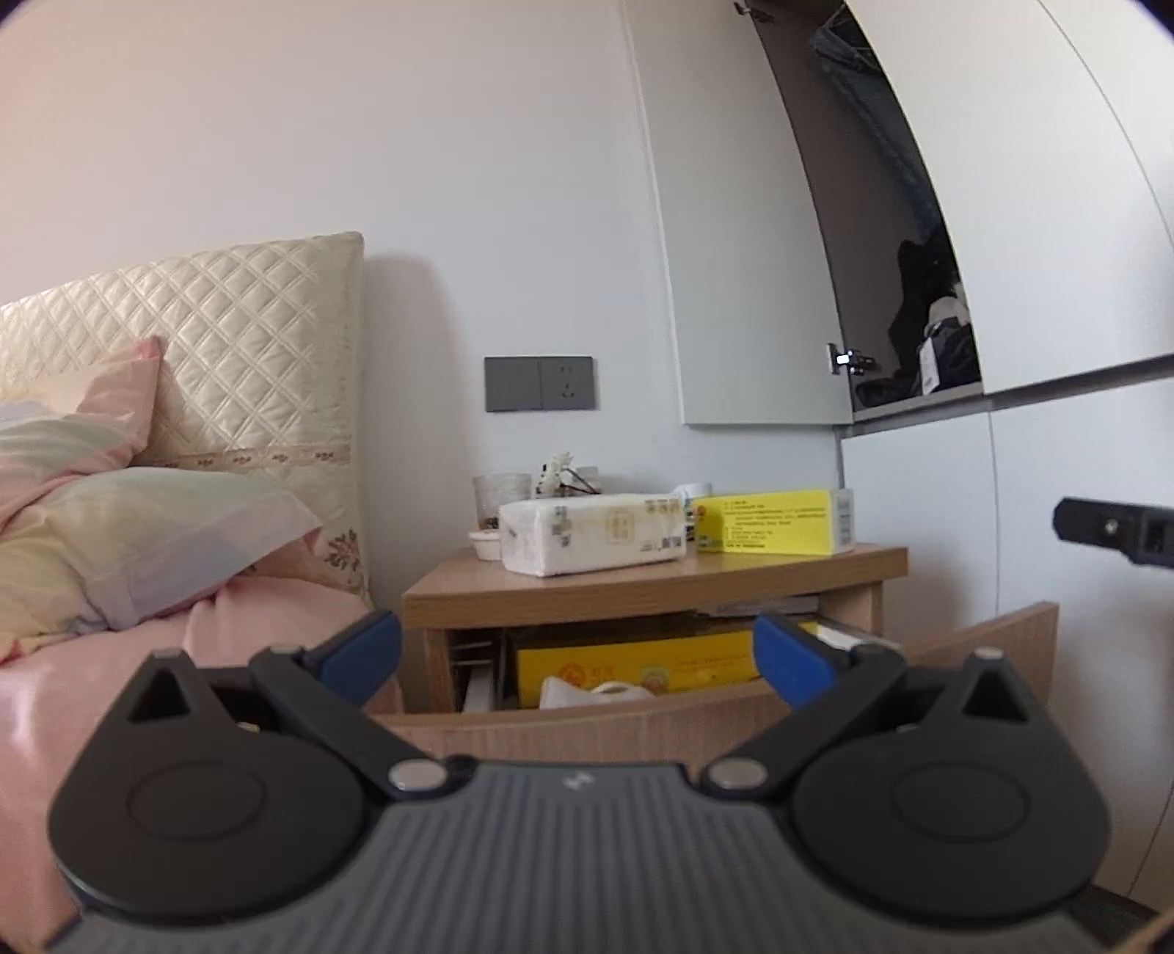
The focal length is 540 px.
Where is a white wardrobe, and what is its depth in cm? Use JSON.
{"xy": [984, 478], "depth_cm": 61.9}
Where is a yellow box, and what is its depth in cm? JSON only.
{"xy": [797, 521], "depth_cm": 42.6}
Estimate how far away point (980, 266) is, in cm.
56.2
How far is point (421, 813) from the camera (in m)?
0.051
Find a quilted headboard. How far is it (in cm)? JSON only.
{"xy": [258, 326], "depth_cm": 61.4}
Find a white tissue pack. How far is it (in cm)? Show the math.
Position in the image: (601, 531)
Edge pixels: (500, 540), (685, 527)
Size in pixels = √((685 − 500)² + (540 − 527)²) = 185 px
True size ≈ 15.7 cm
Distance from the camera = focal length × true size ÷ size in pixels = 540 × 15.7 ÷ 185 = 45.8 cm
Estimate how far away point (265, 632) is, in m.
0.340
